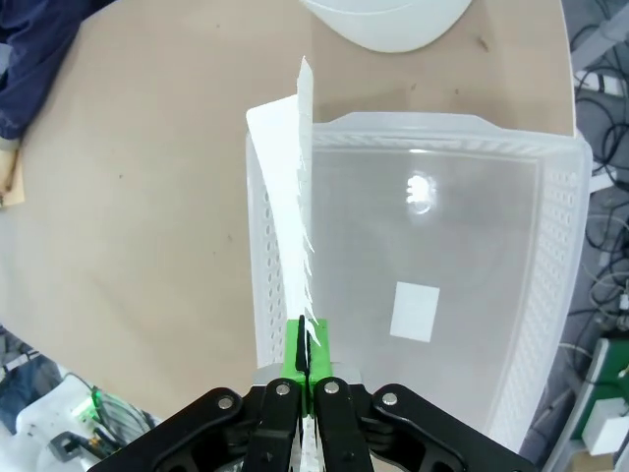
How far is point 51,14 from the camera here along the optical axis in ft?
0.99

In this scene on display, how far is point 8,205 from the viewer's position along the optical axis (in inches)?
20.91

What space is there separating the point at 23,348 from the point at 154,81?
114.49 inches

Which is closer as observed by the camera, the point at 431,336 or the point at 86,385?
the point at 431,336

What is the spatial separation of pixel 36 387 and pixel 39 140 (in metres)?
2.94

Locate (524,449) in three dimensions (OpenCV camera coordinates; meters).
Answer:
(0.856, 0.833, 1.108)

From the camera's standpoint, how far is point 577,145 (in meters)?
0.15

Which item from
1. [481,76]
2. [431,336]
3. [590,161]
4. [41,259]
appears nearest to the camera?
[590,161]

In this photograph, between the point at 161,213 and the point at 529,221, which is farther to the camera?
the point at 161,213

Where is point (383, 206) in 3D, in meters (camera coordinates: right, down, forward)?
(0.054, -0.031, 0.275)

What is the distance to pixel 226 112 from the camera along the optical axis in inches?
12.15

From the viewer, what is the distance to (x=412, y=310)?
28.7 cm

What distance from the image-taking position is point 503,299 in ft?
0.84

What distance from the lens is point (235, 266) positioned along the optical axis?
13.57 inches

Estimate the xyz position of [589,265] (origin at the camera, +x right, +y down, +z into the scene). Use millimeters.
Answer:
(889, 63, 914)

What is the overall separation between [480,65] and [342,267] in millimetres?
198

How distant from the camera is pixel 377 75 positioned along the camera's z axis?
254 millimetres

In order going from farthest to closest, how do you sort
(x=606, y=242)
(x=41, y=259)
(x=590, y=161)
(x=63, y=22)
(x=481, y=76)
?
(x=606, y=242) > (x=41, y=259) > (x=63, y=22) > (x=481, y=76) > (x=590, y=161)

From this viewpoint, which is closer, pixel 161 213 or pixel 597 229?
pixel 161 213

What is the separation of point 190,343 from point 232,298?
3.91 inches

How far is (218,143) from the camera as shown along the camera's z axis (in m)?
0.32

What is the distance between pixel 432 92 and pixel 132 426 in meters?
1.00

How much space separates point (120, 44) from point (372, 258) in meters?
0.38
